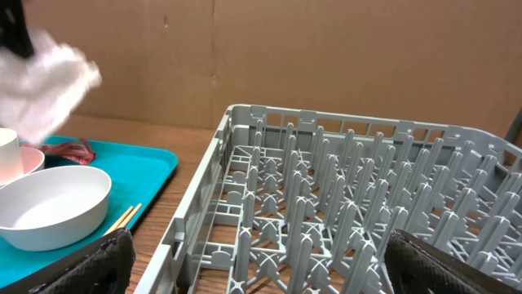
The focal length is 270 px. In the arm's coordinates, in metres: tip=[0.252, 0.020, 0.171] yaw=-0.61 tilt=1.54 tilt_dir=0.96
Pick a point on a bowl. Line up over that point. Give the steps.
Bowl: at (55, 200)
Spot straight below the gripper: below the image
Error right in the image ≈ -0.257 m
Error up in the image ≈ 0.206 m
Image right, in the arm's axes = (cos(yaw), sin(yaw)) = (cos(-0.61), sin(-0.61)) = (0.820, -0.573)
Image up, in the arm's axes = (-sin(yaw), cos(yaw)) = (0.573, 0.820)
Move = error right × image right + error up × image up = -0.257 × (0.820, -0.573) + 0.206 × (0.573, 0.820) = (-0.093, 0.316) m
Target = tip + move = (0.252, 0.020) + (-0.093, 0.316) = (0.159, 0.336) m
Length of the move = √((-0.093)² + 0.316²) = 0.329 m
Lined up before moving (within 0.02 m)? 0.329 ≥ 0.02, so no
